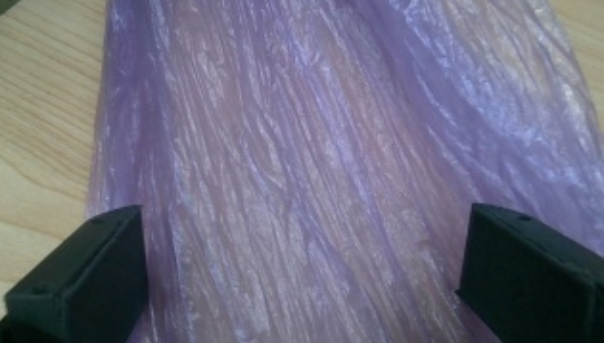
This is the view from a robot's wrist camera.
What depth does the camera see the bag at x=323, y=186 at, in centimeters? Depth: 10.0 cm.
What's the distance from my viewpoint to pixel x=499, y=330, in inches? The depth is 3.1 in.
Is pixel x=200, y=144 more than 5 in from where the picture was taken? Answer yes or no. No
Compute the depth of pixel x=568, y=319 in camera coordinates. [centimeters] Maybe 6.4 cm.
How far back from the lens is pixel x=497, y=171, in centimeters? It's roughly 10.6 cm from the lens.
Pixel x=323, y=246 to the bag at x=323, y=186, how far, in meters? Around 0.016 m, point to point.
